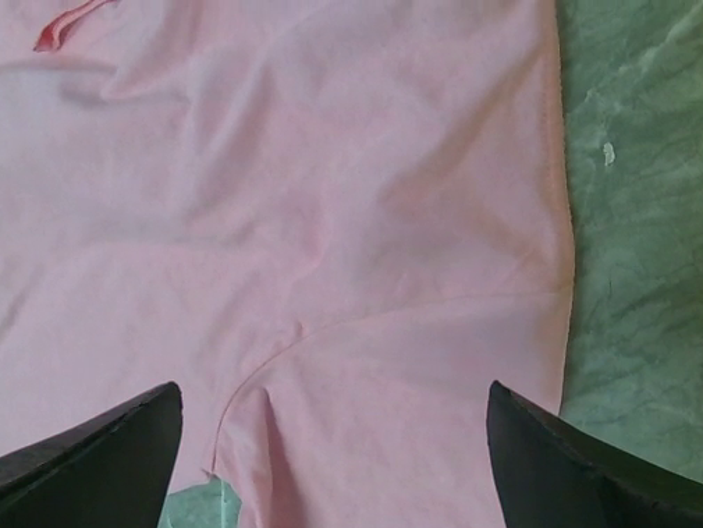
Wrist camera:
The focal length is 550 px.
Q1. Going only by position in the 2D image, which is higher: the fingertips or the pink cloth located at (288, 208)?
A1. The pink cloth located at (288, 208).

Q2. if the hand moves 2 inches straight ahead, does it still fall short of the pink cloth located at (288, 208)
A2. Yes.

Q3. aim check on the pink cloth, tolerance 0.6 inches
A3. No.

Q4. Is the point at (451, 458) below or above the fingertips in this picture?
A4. Below.

